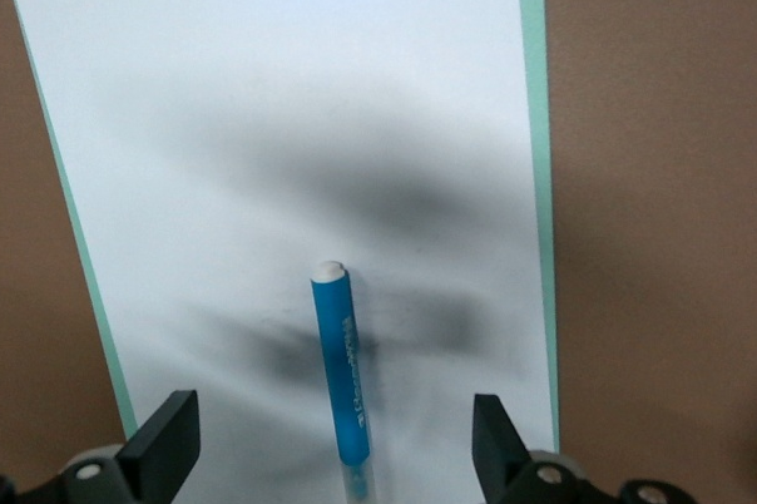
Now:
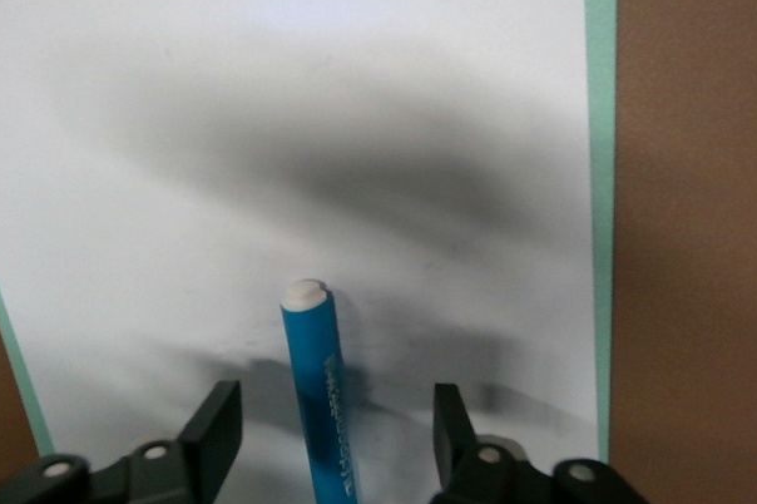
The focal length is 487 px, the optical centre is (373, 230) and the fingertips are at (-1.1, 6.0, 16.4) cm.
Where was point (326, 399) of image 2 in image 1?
[344, 350]
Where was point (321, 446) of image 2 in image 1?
[341, 387]
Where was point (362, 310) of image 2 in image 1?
[371, 284]
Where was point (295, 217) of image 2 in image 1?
[319, 215]
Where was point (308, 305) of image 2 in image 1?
[331, 278]
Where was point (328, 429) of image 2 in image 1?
[345, 376]
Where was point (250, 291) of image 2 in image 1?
[287, 269]
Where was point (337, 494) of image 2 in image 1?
[352, 427]
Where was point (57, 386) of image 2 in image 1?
[135, 350]
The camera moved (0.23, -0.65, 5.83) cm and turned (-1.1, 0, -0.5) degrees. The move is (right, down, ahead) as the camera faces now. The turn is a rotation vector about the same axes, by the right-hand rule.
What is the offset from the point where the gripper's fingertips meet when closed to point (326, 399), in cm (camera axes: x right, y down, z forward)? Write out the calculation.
Match in image 1: (344, 350)
Lens distortion: small
Corrected for the turn = (344, 350) rotated by (1.1, 0, 0.5) degrees = (343, 340)
Disparity in y = 340 − 399 = -59 px
Pixels from centre = 340 − 230 = 110 px
Depth = (focal length × move down − pixels from centre × move ahead) / disparity = (487 × (-0.65) − 110 × 5.83) / (-59) = (-316.55 − 641.3) / (-59) = -957.85 / (-59) = 16.2 cm
Right of the camera = (x − centre x) × depth / focal length = (326 − 373) × 16.2 / 487 = -1.6 cm
Down from the camera = (y − centre y) × depth / focal length = (399 − 230) × 16.2 / 487 = 5.6 cm
From the fingertips = (right, down, depth) − fingertips = (-1.6, 5.6, 16.2) − (-1.1, 6.0, 16.4) = (-0.5, -0.4, -0.2) cm
Between the fingers? yes
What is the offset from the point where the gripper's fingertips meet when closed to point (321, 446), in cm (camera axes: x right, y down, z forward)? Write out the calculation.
Match in image 1: (341, 387)
Lens distortion: small
Corrected for the turn = (341, 387) rotated by (1.1, 0, 0.5) degrees = (340, 376)
Disparity in y = 376 − 446 = -70 px
Pixels from centre = 376 − 230 = 146 px
Depth = (focal length × move down − pixels from centre × move ahead) / disparity = (487 × (-0.65) − 146 × 5.83) / (-70) = (-316.55 − 851.18) / (-70) = -1167.73 / (-70) = 16.7 cm
Right of the camera = (x − centre x) × depth / focal length = (321 − 373) × 16.7 / 487 = -1.8 cm
Down from the camera = (y − centre y) × depth / focal length = (446 − 230) × 16.7 / 487 = 7.4 cm
From the fingertips = (right, down, depth) − fingertips = (-1.8, 7.4, 16.7) − (-1.1, 6.0, 16.4) = (-0.7, 1.4, 0.3) cm
Between the fingers? maybe
